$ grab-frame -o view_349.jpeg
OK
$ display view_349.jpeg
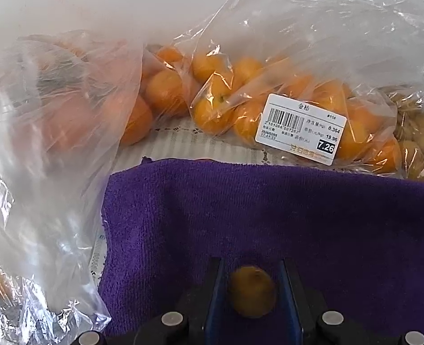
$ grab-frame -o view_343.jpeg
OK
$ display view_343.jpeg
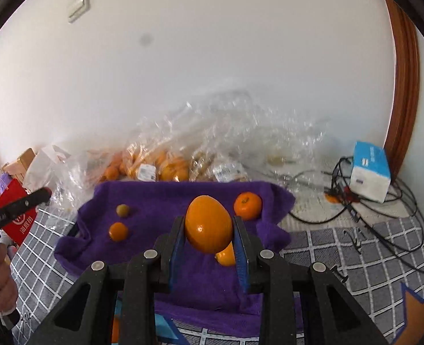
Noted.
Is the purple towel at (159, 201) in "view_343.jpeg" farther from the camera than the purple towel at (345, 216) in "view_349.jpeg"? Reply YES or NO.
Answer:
YES.
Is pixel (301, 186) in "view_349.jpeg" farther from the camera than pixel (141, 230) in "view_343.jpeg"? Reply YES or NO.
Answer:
NO.
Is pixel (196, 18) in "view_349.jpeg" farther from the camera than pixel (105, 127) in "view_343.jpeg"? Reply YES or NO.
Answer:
NO.
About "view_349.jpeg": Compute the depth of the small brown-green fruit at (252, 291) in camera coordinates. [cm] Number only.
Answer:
12.1
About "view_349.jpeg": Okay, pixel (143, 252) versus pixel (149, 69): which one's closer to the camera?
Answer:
pixel (143, 252)
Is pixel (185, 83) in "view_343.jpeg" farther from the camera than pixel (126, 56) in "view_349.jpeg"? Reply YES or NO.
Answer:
YES.
